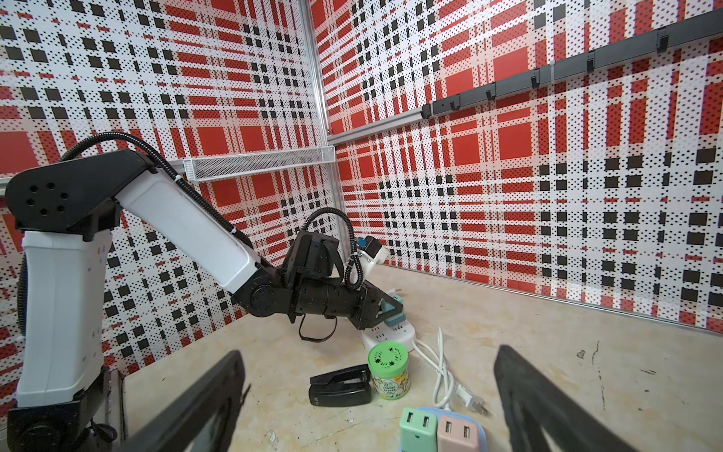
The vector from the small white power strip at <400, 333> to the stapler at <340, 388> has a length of 15cm.
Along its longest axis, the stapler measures 10cm.
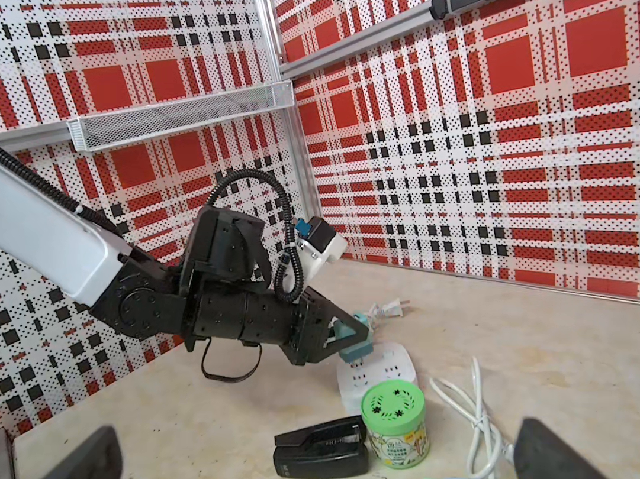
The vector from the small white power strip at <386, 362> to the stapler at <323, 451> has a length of 15cm.
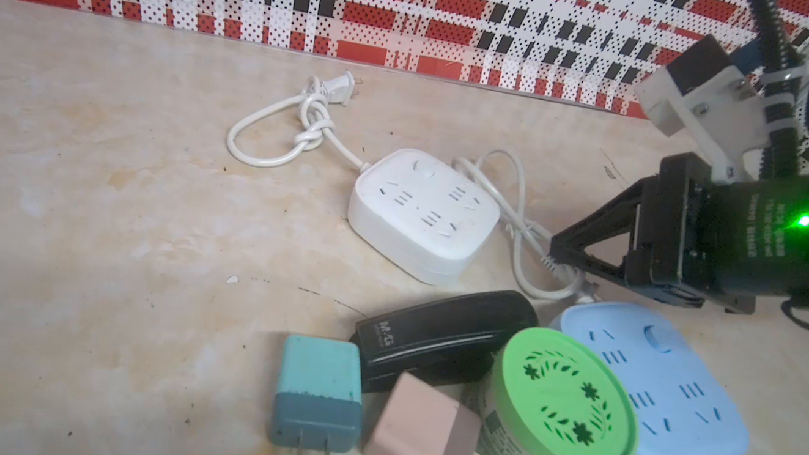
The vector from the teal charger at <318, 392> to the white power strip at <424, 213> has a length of 15cm.
